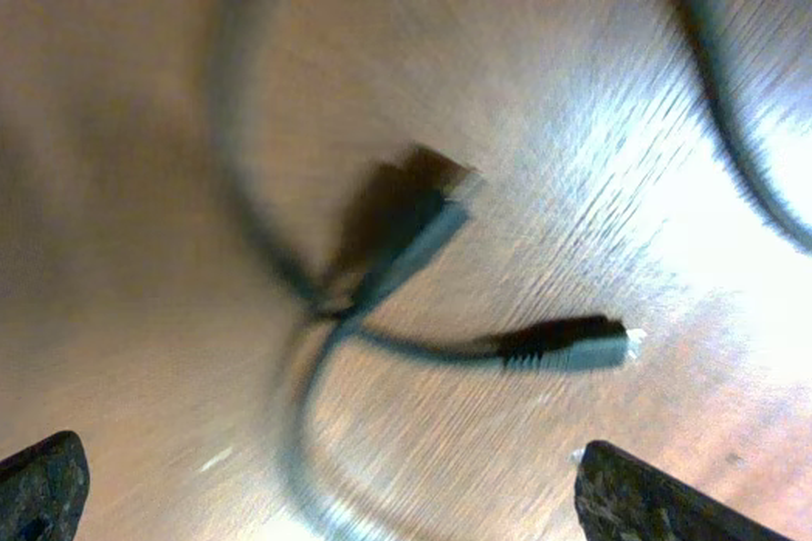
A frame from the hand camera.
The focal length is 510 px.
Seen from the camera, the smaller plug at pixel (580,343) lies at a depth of 17 centimeters.
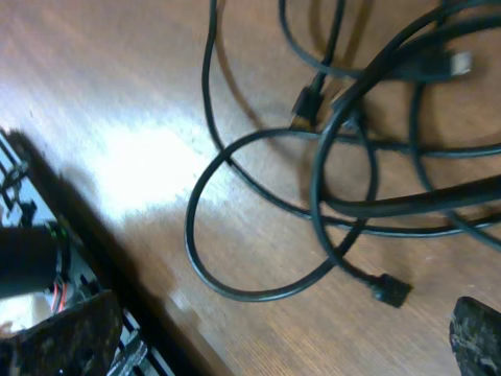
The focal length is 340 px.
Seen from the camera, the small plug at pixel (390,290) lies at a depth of 18 centimeters.
